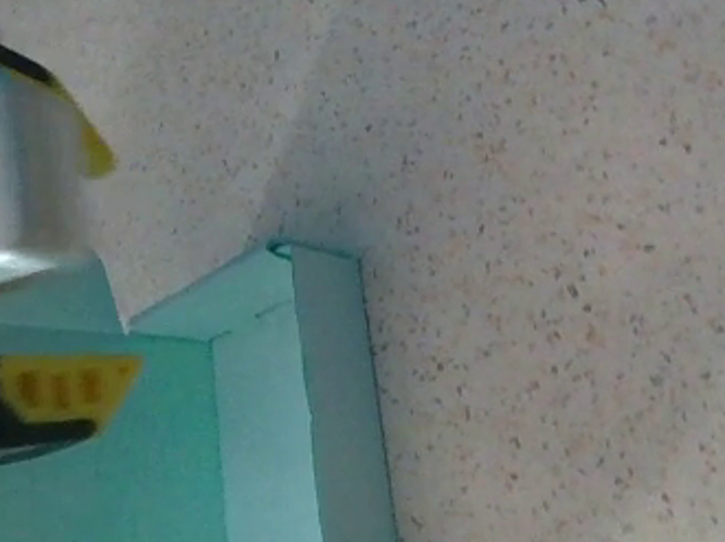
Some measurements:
Camera distance of the point at (528, 455)?
1) 0.27 metres
2) 0.13 metres
-> 1)
Give me the range from the camera to the point at (196, 299).
1) 0.35 metres
2) 1.54 metres
3) 0.17 metres
4) 0.73 metres
-> 1)
Farther one, the point at (545, 534) or the point at (12, 202)?
1) the point at (12, 202)
2) the point at (545, 534)
-> 2)
Of the point at (587, 58) and the point at (201, 163), which lies nearer to the camera?
1) the point at (587, 58)
2) the point at (201, 163)
-> 1)
depth from camera for the point at (260, 27)
1) 0.42 metres
2) 0.75 metres
-> 1)
